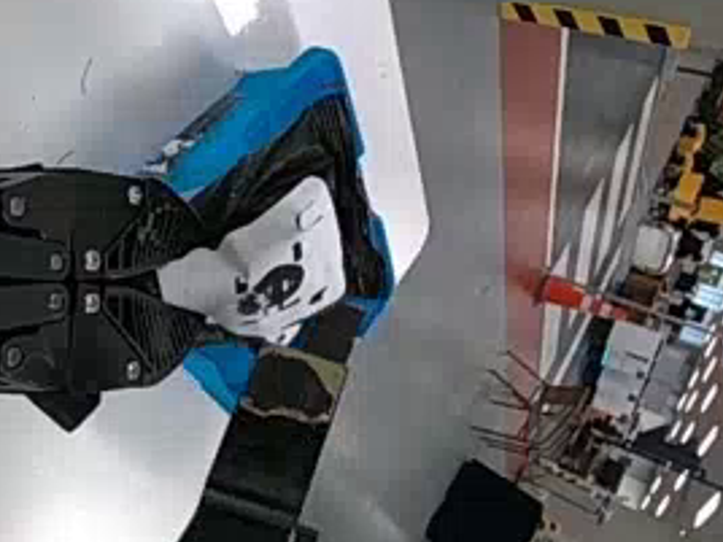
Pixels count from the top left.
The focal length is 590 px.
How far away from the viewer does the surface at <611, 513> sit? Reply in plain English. It's about 6.90 m away.
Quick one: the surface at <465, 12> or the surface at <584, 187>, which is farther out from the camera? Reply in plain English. The surface at <584, 187> is deeper.
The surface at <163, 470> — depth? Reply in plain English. The depth is 0.56 m.
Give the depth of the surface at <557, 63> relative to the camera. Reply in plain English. The camera is 3.44 m from the surface at <557, 63>.
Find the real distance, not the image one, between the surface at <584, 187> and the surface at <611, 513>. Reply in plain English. I'd say 4.27 m.
